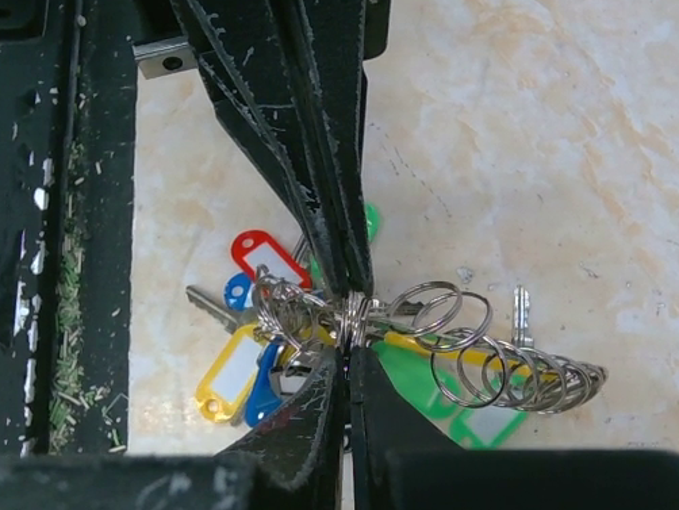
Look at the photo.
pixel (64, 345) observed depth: 27 cm
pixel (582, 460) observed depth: 3 cm
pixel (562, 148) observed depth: 29 cm
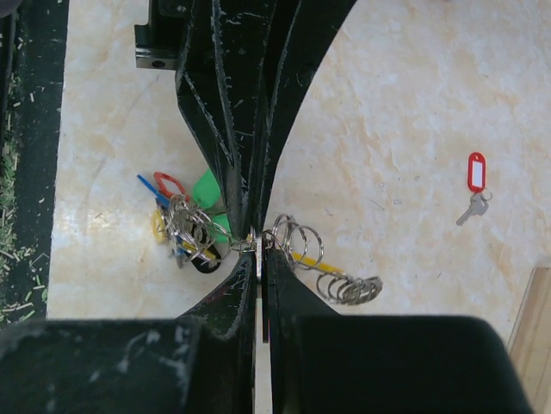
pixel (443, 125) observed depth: 38 cm
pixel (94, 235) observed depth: 26 cm
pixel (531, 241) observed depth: 41 cm
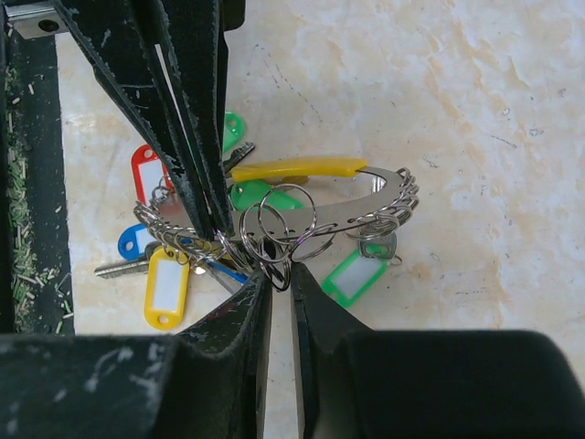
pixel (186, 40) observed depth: 9 cm
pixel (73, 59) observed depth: 22 cm
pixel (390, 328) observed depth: 22 cm
